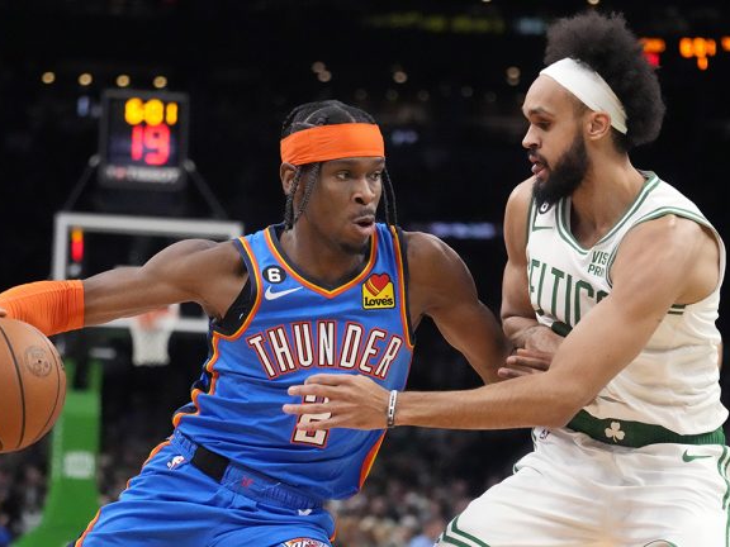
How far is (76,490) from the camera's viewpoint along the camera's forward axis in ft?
35.1

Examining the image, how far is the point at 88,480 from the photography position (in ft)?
35.0

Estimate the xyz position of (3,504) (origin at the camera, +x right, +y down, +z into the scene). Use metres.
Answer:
(-3.74, 2.39, 14.37)

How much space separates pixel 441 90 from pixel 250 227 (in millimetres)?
3899

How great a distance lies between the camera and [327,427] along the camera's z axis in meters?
3.74

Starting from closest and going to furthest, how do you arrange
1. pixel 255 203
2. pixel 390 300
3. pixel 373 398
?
pixel 373 398 < pixel 390 300 < pixel 255 203

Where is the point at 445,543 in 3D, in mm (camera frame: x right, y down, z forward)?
(244, 821, 4237)

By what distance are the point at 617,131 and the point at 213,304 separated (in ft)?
4.49

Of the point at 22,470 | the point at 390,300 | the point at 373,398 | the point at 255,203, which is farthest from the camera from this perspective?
the point at 255,203

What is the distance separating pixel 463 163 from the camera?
2158 cm

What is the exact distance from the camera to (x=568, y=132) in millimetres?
4269

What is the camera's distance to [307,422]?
165 inches

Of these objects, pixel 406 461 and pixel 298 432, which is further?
pixel 406 461

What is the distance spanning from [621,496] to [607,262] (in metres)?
0.69

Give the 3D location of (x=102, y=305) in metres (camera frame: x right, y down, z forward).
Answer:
(-0.83, 0.10, 4.42)

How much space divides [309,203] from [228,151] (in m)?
16.5

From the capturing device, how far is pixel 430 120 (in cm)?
2181

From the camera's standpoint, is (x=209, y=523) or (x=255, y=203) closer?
(x=209, y=523)

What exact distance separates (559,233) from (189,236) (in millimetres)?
8476

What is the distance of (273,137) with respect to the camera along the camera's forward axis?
20.8 metres

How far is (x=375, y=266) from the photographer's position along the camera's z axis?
14.5 feet

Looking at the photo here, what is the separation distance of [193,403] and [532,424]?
117 centimetres

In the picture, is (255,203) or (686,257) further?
(255,203)
